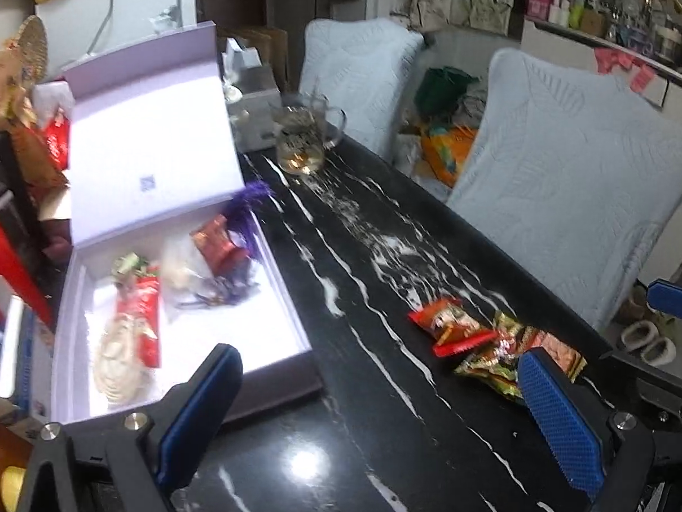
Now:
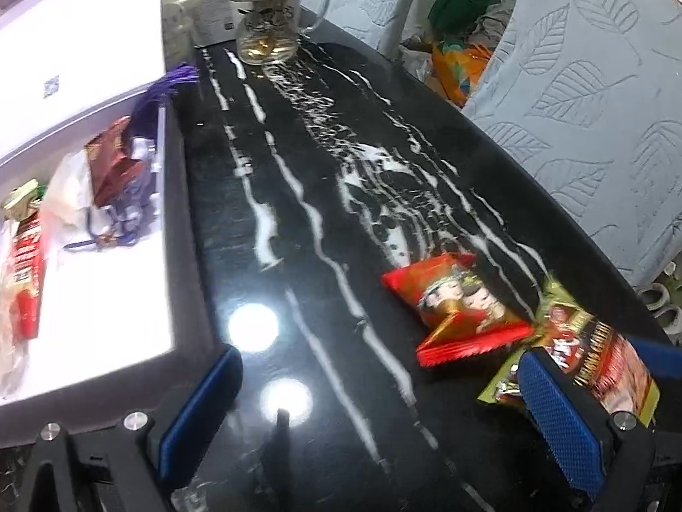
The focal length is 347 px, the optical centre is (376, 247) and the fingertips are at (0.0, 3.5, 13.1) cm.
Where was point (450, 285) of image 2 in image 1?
[447, 313]
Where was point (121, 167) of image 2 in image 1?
[232, 252]
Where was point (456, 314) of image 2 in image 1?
[452, 328]
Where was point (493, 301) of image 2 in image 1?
[473, 320]
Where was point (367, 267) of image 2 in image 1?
[398, 313]
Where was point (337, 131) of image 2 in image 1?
[365, 227]
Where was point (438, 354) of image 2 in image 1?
[445, 351]
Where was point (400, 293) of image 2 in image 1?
[418, 323]
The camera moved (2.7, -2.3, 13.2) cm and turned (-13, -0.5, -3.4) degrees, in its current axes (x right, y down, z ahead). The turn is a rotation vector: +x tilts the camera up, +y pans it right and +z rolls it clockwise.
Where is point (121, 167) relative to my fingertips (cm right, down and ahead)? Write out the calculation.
Match in image 1: (232, 252)
Lens distortion: too large to triangulate
Estimated depth: about 16.8 cm
Right of the camera: about -15.8 cm
Down from the camera: about -4.9 cm
From the fingertips = (right, down, depth) - fingertips = (-15.8, -4.9, 16.8) - (0.0, 3.5, 13.1) = (-15.8, -8.4, 3.7) cm
If I closed now, would that point be between the fingertips? no
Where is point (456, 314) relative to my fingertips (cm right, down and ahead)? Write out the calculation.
Match in image 1: (452, 328)
Lens distortion: small
Without the rotation = (452, 328) rotated by (13, 0.5, 3.4) degrees = (451, 252)
Disparity in y = 252 - 314 = -62 px
Pixels from centre = 252 - 247 = 5 px
Depth = (focal length * move down - pixels from centre * move ahead) / disparity = (347 * (-2.3) - 5 * 13.2) / (-62) = (-798.1 - 66) / (-62) = -864.1 / (-62) = 13.9 cm
Right of the camera = (x - centre x) * depth / focal length = (456 - 376) * 13.9 / 347 = 3.2 cm
Down from the camera = (y - centre y) * depth / focal length = (314 - 247) * 13.9 / 347 = 2.7 cm
From the fingertips = (right, down, depth) - fingertips = (3.2, 2.7, 13.9) - (0.0, 3.5, 13.1) = (3.2, -0.8, 0.8) cm
If I closed now, would that point be between the fingertips? maybe
